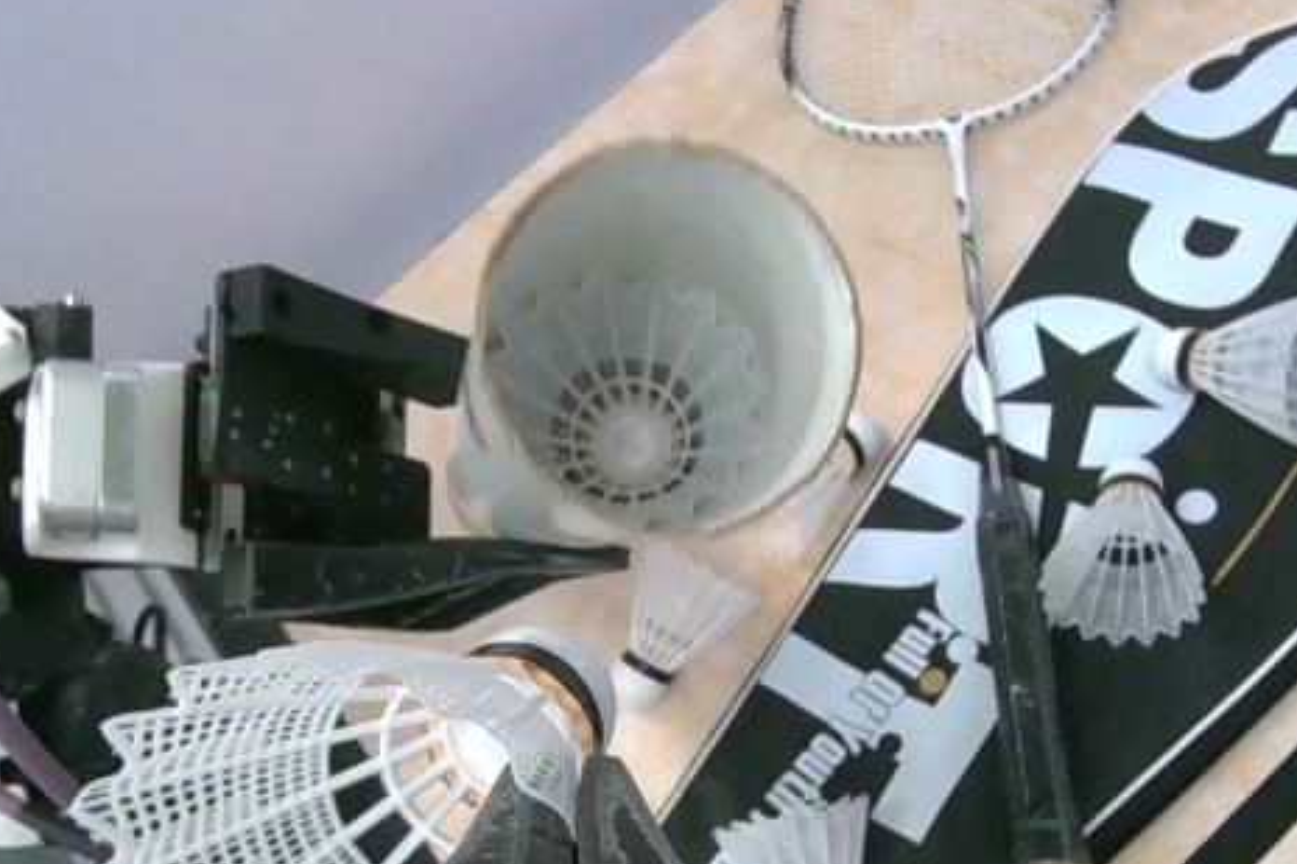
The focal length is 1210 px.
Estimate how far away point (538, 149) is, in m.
0.872
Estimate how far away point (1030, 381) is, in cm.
58.0
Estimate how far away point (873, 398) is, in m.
0.622
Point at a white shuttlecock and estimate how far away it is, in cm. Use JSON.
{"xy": [1119, 574], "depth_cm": 49.7}
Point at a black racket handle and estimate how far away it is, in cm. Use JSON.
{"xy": [1035, 784], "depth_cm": 47.4}
